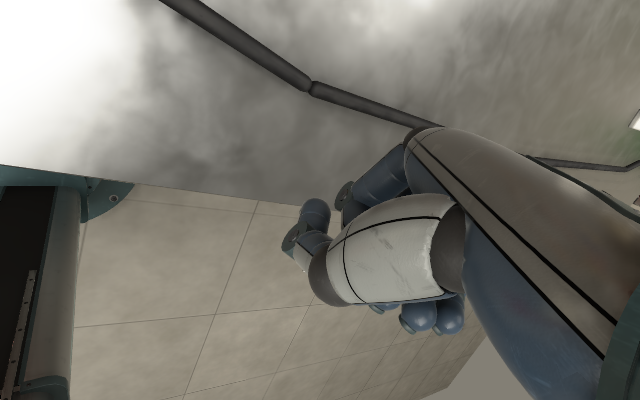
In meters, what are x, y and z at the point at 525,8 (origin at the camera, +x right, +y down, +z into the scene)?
(0.279, -0.260, 0.445)

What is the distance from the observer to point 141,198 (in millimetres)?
1180

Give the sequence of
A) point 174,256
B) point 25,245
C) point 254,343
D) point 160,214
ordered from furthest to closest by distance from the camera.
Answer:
point 254,343
point 174,256
point 160,214
point 25,245

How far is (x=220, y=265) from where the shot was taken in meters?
1.515

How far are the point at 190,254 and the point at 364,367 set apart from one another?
85.53 inches

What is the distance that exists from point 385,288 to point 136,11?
0.271 meters

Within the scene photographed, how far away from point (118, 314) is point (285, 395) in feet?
5.112

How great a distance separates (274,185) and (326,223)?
23.6 centimetres

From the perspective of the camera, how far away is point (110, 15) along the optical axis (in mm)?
236

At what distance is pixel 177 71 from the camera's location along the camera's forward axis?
10.82 inches

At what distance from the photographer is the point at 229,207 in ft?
4.541

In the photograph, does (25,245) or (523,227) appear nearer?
(523,227)

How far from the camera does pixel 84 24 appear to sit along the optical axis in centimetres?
23.2

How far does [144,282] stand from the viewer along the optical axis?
1.358 metres

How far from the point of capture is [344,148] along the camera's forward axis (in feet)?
1.336

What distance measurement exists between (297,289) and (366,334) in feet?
3.399

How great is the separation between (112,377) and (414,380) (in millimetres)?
3319

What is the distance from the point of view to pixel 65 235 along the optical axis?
29.13 inches

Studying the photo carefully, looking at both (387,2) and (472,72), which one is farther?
(472,72)

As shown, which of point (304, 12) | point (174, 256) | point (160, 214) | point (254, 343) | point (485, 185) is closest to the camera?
point (485, 185)

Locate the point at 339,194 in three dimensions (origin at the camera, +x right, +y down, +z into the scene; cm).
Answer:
(1.0, -0.3, 16.1)

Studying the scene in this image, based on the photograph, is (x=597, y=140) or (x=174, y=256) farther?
(x=174, y=256)

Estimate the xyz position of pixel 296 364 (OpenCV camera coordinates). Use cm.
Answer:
(-16.5, 115.3, 229.4)
